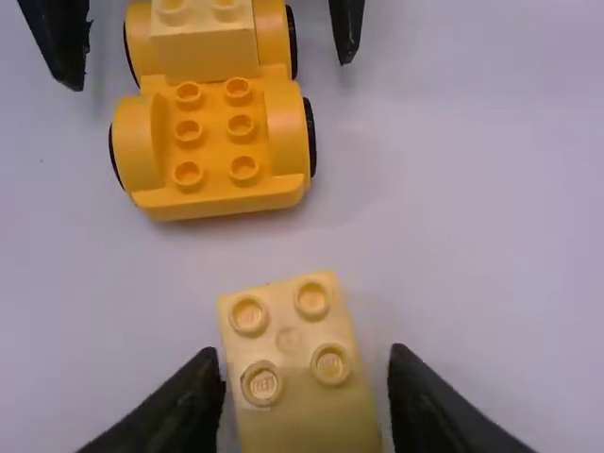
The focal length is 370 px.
The spot at column 179, row 151 has a depth from the camera of 11.2 centimeters.
From the look of it, the spot at column 304, row 142 is 10.9 centimeters from the camera.
The camera is separated from the spot at column 582, row 191 by 13.5 centimeters.
The vector from the spot at column 179, row 151 to the spot at column 164, row 65 has a length of 3.2 centimeters.
Of the two, the spot at column 333, row 181 and the spot at column 40, row 394, the one nearest the camera is the spot at column 40, row 394.
